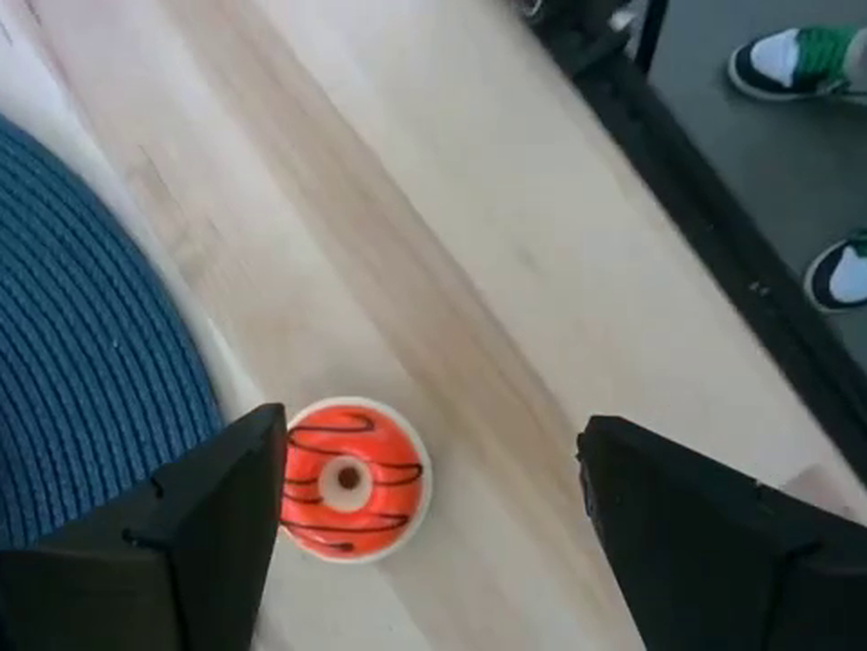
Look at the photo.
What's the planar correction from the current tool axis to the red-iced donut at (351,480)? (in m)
It's 0.021 meters to the left and 0.045 meters down.

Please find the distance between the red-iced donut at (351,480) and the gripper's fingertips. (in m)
About 0.072 meters straight-line.

